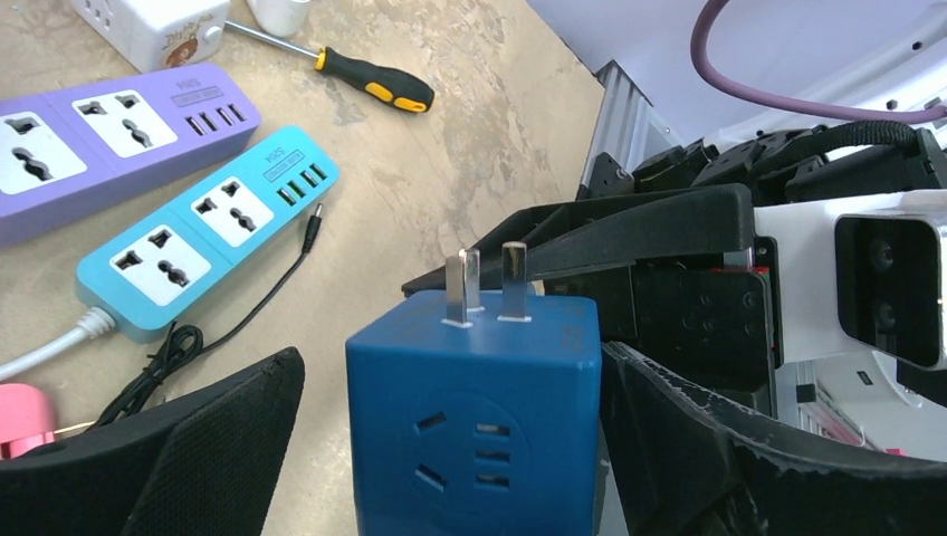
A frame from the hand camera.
1. Going to the blue socket block at (475, 395) after the purple power strip, would the gripper head right or left?
right
2. If the camera pans left, will the purple power strip drift toward the middle of the frame?
yes
3. Counting pixel rows from the top of the image, which of the blue socket block at (475, 395) or the purple power strip has the higher row index?
the blue socket block
4. To bring the camera into contact with one of the purple power strip or the blue socket block at (475, 395), which needs less travel?
the blue socket block
